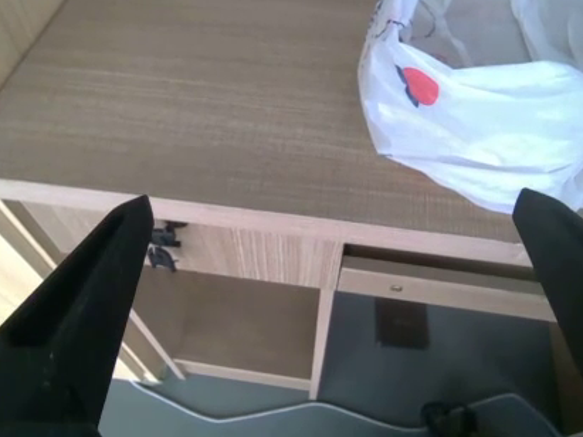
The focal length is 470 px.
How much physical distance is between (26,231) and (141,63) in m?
0.196

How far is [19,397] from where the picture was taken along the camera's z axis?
71 millimetres

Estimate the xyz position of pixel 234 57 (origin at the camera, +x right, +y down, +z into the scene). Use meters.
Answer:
(-0.051, -0.142, 0.415)

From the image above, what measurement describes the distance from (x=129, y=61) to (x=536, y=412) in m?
0.909

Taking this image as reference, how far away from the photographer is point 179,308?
784mm

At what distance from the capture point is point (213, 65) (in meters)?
0.408

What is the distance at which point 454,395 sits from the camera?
34.58 inches

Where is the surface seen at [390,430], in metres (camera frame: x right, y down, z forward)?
(0.181, 0.388, 0.842)

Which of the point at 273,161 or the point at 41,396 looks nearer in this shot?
the point at 41,396

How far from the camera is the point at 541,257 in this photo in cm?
11.4

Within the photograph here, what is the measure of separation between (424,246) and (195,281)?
611 mm

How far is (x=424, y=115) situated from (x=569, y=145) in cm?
8.5

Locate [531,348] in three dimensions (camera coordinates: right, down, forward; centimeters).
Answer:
(48.2, 26.2, 93.4)

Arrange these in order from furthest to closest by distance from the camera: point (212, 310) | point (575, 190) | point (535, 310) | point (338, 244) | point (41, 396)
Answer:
point (212, 310) > point (535, 310) > point (338, 244) > point (575, 190) > point (41, 396)

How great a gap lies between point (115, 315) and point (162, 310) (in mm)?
640

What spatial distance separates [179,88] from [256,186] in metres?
0.124

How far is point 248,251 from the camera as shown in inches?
15.62

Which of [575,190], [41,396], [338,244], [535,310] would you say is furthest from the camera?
[535,310]

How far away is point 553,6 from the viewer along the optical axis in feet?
1.436

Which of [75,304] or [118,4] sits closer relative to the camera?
[75,304]

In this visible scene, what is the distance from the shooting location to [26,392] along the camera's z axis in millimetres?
72

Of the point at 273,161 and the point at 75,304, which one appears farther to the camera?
the point at 273,161

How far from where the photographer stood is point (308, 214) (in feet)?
1.050
